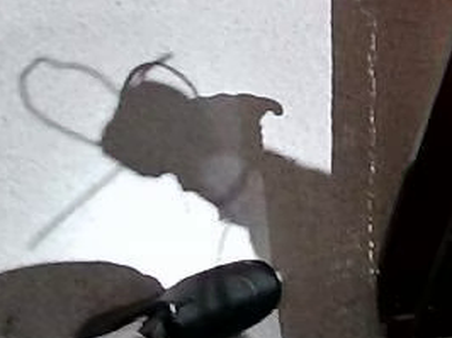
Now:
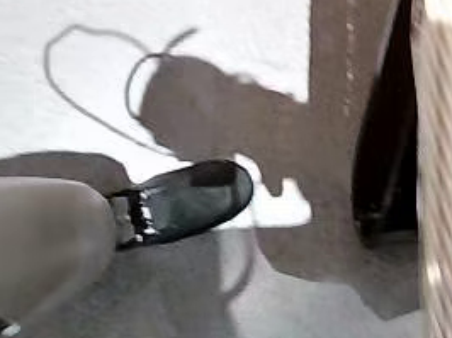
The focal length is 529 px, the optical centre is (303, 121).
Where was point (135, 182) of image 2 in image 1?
[162, 291]
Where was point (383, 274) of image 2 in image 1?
out of view
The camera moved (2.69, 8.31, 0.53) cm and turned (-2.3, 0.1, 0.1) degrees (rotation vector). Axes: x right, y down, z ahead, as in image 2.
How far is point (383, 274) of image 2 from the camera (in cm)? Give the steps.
Match in image 1: out of view, so can't triangulate
Depth by eye: about 57.7 cm
